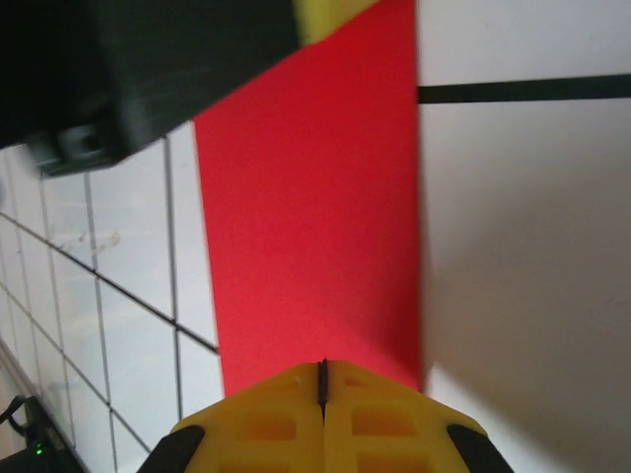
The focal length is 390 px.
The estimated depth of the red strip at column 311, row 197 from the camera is 11.7 cm.
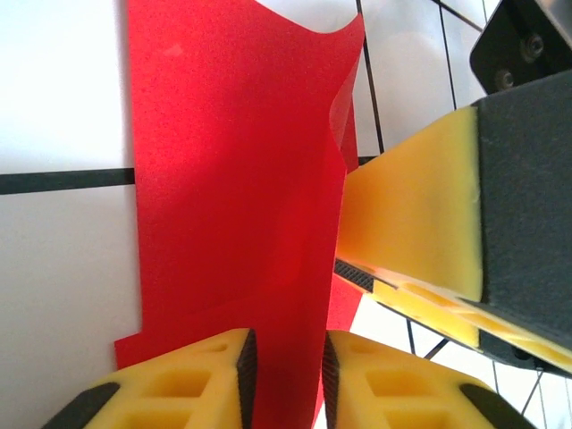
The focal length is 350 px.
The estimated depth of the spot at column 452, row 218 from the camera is 5.9 cm.
